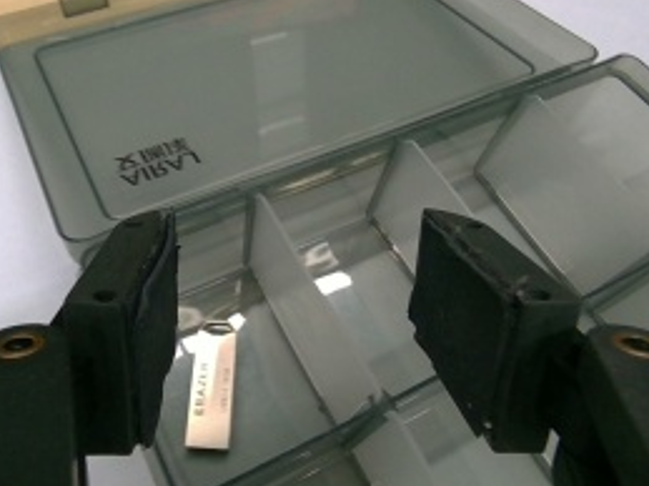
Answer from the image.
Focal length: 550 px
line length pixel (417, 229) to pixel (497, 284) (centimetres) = 9.4
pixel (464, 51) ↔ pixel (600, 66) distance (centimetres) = 6.0
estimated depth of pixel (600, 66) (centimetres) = 19.6
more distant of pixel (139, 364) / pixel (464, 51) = pixel (464, 51)
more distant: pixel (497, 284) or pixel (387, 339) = pixel (387, 339)
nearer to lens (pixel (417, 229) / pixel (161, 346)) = pixel (161, 346)
